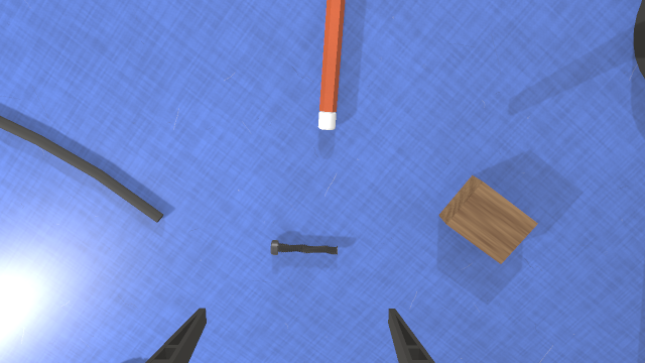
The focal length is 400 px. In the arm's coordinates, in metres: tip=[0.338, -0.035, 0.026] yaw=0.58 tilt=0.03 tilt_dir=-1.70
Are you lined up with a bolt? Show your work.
Bolt: at (300, 248)
Where the gripper would land: (307, 240)
Error right in the image: about -0.004 m
Error up in the image: about -0.002 m
Image right, in the arm's axes = (cos(yaw), sin(yaw)) = (cos(0.58), sin(0.58)) = (0.836, 0.548)
Image up, in the arm's axes = (-sin(yaw), cos(yaw)) = (-0.548, 0.836)
Move = error right * image right + error up * image up = -0.004 * (0.836, 0.548) + (-0.002) * (-0.548, 0.836) = (-0.002, -0.004) m
Target = tip + move = (0.338, -0.035) + (-0.002, -0.004) = (0.336, -0.039) m
Length of the move = sqrt((-0.002)^2 + (-0.004)^2) = 0.004 m
Lined up (within 0.02 m)? 0.004 < 0.02, so yes
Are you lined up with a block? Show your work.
Block: at (487, 219)
Where the gripper would land: (307, 240)
Error right in the image: about 0.107 m
Error up in the image: about 0.022 m
Image right, in the arm's axes = (cos(yaw), sin(yaw)) = (cos(0.58), sin(0.58)) = (0.836, 0.548)
Image up, in the arm's axes = (-sin(yaw), cos(yaw)) = (-0.548, 0.836)
Move = error right * image right + error up * image up = 0.107 * (0.836, 0.548) + 0.022 * (-0.548, 0.836) = (0.077, 0.077) m
Target = tip + move = (0.338, -0.035) + (0.077, 0.077) = (0.415, 0.042) m
Length of the move = sqrt(0.077^2 + 0.077^2) = 0.109 m
Lined up (within 0.02 m)? 0.109 >= 0.02, so no
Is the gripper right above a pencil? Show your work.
Pencil: at (331, 64)
Where the gripper would land: (307, 240)
Error right in the image: about 0.015 m
Error up in the image: about 0.110 m
Image right, in the arm's axes = (cos(yaw), sin(yaw)) = (cos(0.58), sin(0.58)) = (0.836, 0.548)
Image up, in the arm's axes = (-sin(yaw), cos(yaw)) = (-0.548, 0.836)
Move = error right * image right + error up * image up = 0.015 * (0.836, 0.548) + 0.110 * (-0.548, 0.836) = (-0.048, 0.100) m
Target = tip + move = (0.338, -0.035) + (-0.048, 0.100) = (0.290, 0.065) m
Length of the move = sqrt((-0.048)^2 + 0.100^2) = 0.111 m
Lined up (within 0.02 m)? 0.111 >= 0.02, so no
